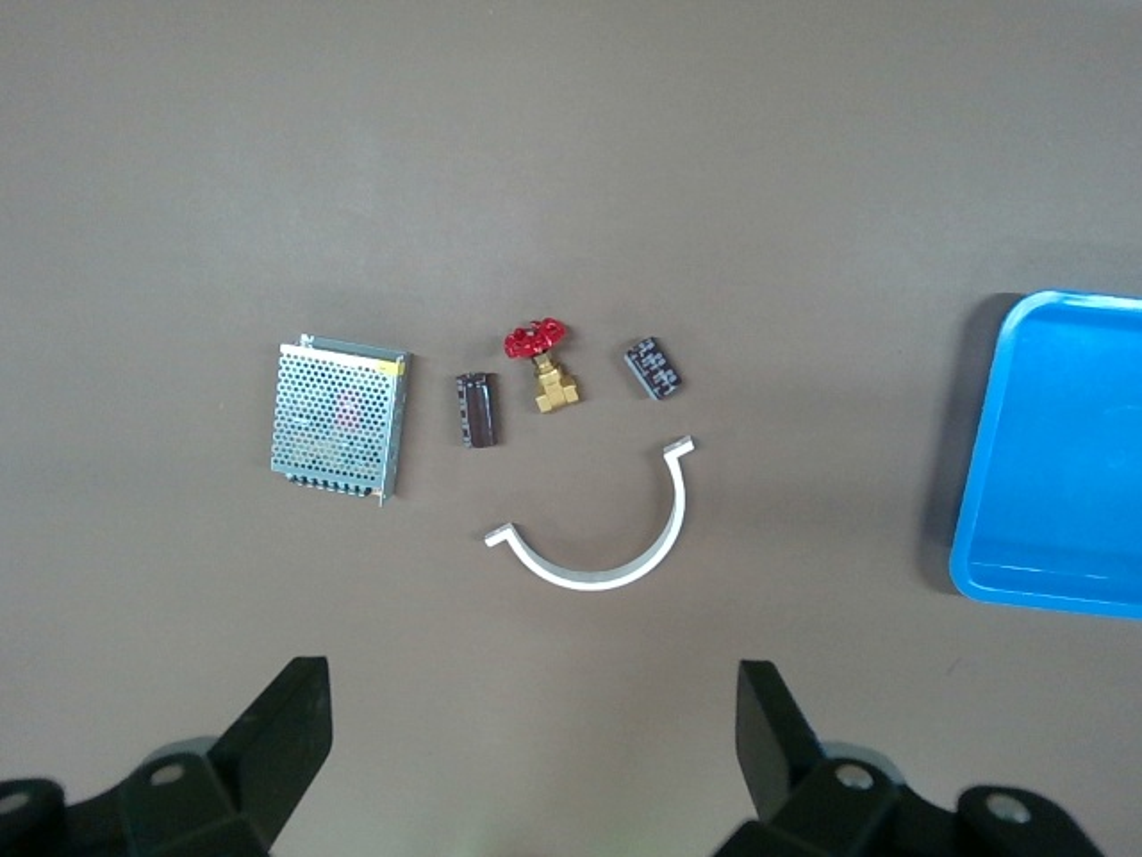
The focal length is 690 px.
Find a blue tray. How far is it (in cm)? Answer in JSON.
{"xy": [1048, 534], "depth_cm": 60.4}
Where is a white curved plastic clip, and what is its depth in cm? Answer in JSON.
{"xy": [589, 581], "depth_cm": 61.7}
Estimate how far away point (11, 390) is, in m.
0.624
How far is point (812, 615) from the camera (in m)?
0.630
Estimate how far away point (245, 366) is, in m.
0.611
